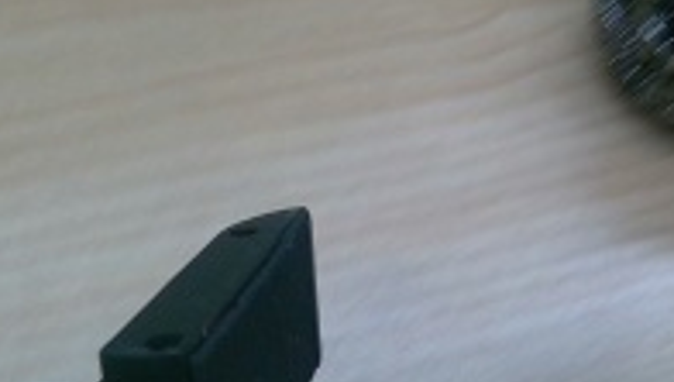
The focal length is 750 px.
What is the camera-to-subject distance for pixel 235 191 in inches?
6.16

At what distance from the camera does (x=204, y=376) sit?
7.0cm

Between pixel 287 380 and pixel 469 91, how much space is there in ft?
0.310

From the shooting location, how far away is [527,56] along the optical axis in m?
0.170

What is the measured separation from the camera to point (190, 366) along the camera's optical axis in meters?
0.069

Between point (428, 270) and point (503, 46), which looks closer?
point (428, 270)

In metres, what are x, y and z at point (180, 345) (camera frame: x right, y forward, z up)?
(-0.013, 0.070, -0.014)

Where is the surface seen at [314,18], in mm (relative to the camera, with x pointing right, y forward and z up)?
(-5, 183, 41)

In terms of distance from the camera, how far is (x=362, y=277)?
0.467ft

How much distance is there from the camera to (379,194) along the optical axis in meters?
0.152

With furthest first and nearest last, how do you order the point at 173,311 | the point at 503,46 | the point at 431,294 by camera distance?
the point at 503,46 > the point at 431,294 > the point at 173,311

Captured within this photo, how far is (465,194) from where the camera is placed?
150mm

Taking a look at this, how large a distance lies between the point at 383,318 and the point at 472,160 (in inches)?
1.57

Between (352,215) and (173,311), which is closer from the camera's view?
(173,311)

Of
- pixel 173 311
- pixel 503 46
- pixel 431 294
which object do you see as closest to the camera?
pixel 173 311

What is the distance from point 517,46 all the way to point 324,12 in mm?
47

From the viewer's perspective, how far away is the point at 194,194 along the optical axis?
0.157 m

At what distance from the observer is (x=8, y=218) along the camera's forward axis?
158mm

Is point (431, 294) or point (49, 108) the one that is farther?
point (49, 108)

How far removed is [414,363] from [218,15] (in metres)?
0.098

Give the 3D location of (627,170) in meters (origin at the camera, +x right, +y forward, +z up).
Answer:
(0.061, 0.149, 0.005)

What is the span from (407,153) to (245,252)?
2.95 inches

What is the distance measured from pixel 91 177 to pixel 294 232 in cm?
8.0
